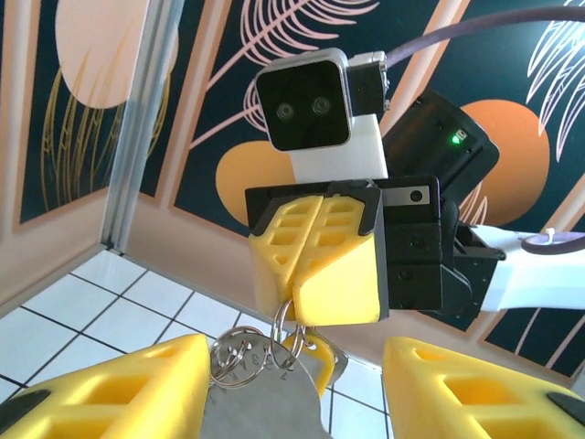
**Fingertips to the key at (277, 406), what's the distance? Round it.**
Distance is 3 cm.

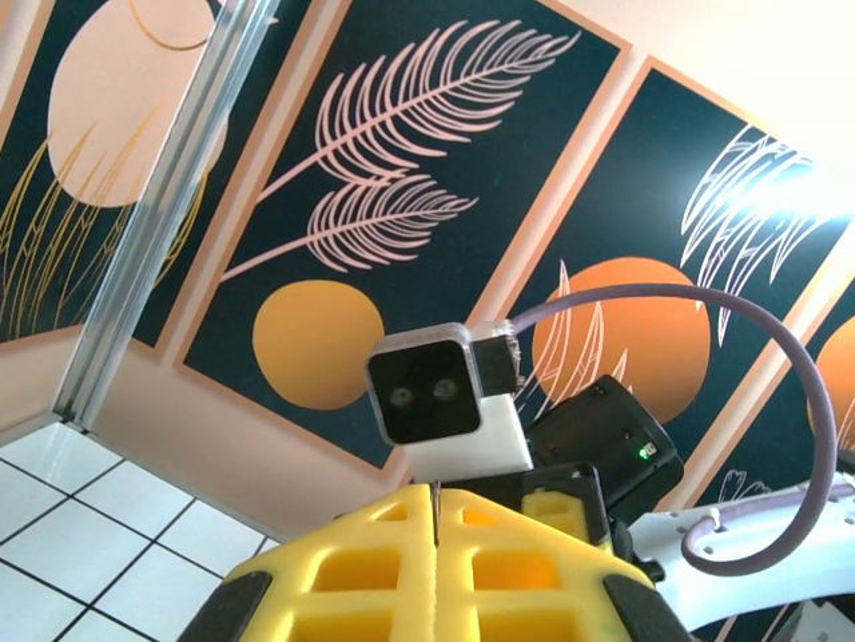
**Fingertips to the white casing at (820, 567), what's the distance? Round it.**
Distance is 34 cm.

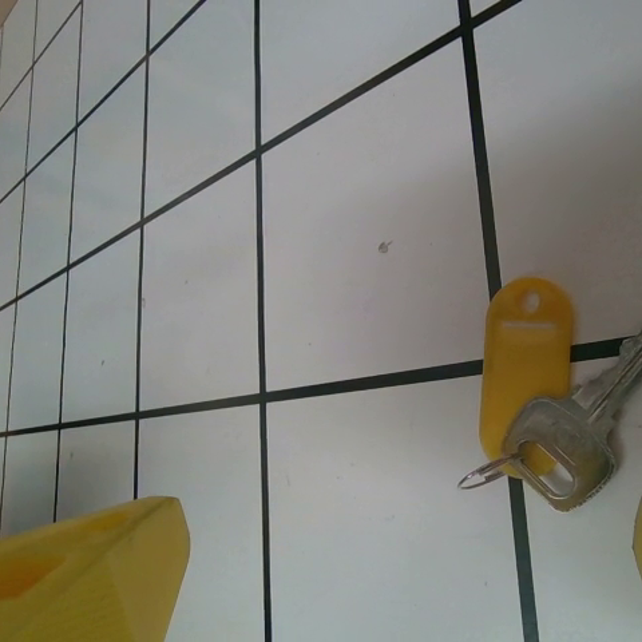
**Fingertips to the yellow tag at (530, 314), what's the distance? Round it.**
Distance is 6 cm.

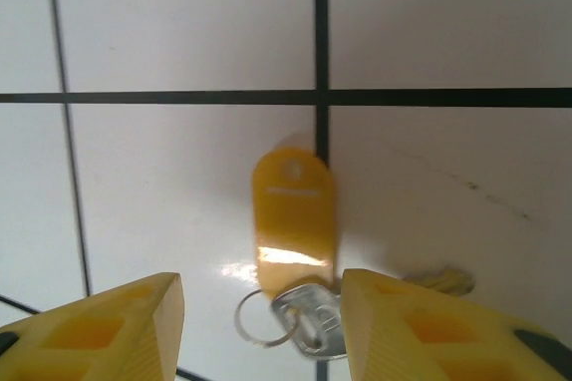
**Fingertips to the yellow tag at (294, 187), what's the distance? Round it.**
Distance is 3 cm.

